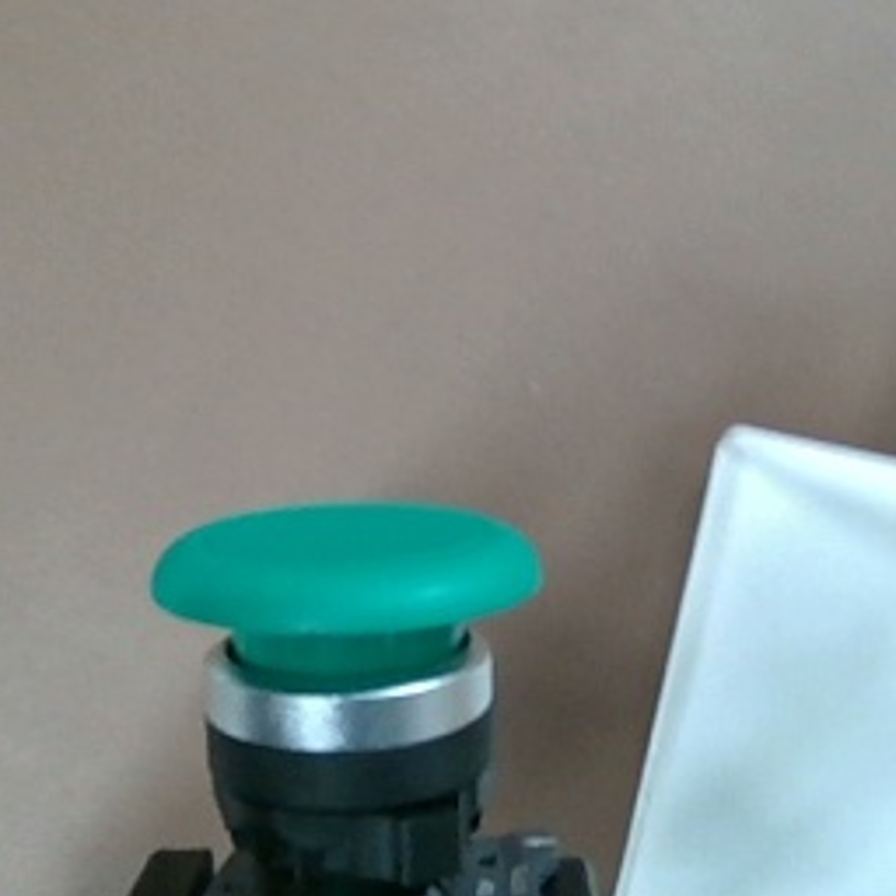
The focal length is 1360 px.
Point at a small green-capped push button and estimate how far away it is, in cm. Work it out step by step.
Location: (334, 596)
Edges: (155, 598), (530, 598)
Size in the image = 530 - 155 = 375 px
True size ≈ 3.7 cm
Distance from the camera = focal length * true size / size in the image = 1360 * 3.7 / 375 = 13.4 cm
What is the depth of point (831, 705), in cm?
30.1
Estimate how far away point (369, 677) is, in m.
0.13
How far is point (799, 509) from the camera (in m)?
0.29
